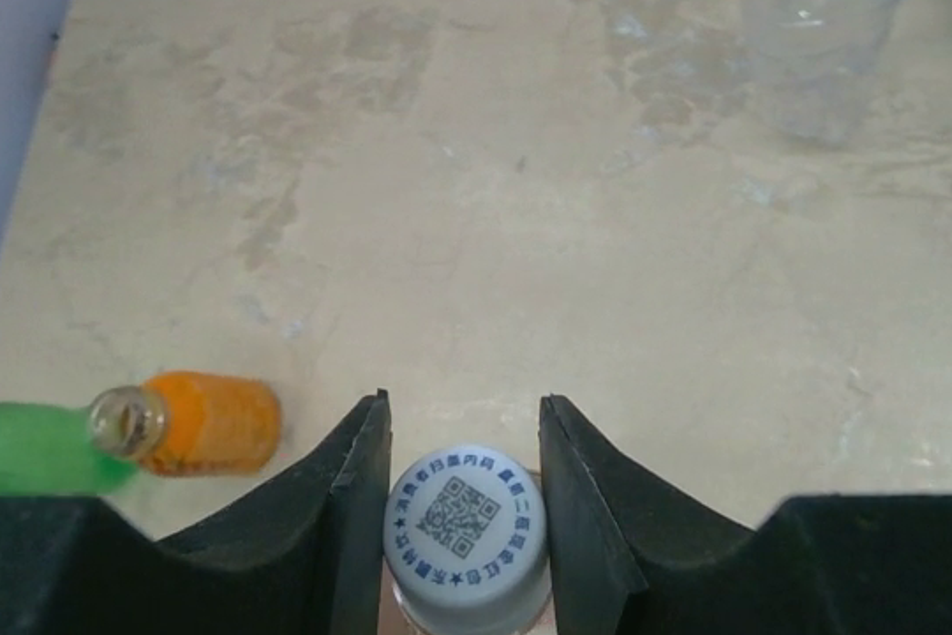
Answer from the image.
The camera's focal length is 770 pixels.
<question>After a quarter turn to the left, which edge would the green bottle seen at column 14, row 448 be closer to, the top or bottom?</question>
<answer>bottom</answer>
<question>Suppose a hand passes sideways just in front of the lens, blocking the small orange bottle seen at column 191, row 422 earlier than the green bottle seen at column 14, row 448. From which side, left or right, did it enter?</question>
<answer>right</answer>
